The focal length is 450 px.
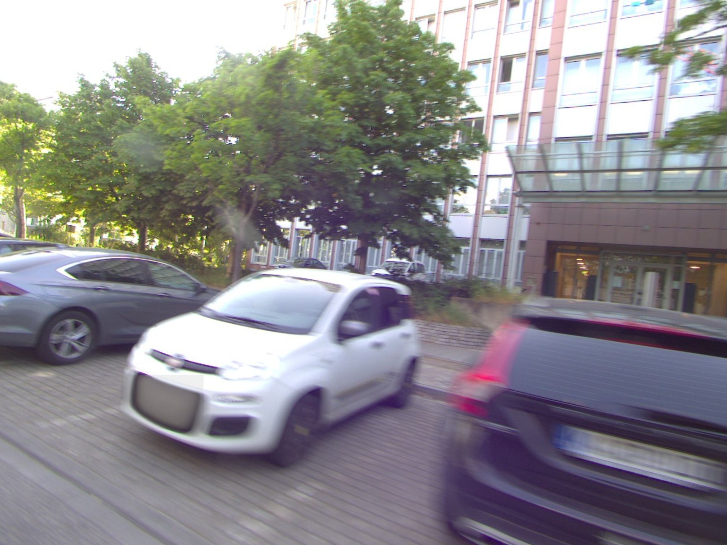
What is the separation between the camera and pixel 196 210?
17.1 m

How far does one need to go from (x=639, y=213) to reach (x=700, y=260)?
4.17 metres

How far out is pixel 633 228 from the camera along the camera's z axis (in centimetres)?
1782

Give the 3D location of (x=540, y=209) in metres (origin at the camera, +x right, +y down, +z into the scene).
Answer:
(7.47, -2.57, 19.50)

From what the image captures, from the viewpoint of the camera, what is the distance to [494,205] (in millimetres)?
25950

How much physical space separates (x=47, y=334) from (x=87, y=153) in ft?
52.0

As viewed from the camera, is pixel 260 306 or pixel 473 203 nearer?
pixel 260 306

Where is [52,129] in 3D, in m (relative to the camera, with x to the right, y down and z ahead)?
(-12.80, -5.65, 17.95)

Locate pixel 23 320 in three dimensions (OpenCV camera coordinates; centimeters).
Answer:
(-392, 54, 497)

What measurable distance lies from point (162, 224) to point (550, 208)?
16401 mm

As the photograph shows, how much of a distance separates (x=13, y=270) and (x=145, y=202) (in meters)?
13.1

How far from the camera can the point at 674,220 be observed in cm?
1722

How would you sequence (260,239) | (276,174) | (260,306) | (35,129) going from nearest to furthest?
1. (260,306)
2. (276,174)
3. (260,239)
4. (35,129)

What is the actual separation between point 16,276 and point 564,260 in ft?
84.9

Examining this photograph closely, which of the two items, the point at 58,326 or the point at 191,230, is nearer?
the point at 58,326

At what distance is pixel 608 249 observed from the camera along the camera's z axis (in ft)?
68.9

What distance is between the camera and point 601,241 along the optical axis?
18.3m

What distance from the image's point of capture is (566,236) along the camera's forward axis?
1890 centimetres

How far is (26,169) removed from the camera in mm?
16834

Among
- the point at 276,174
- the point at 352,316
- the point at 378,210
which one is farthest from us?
the point at 378,210

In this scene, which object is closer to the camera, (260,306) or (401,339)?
(260,306)

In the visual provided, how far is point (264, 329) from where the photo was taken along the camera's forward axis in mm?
3730

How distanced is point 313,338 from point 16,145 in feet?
64.5
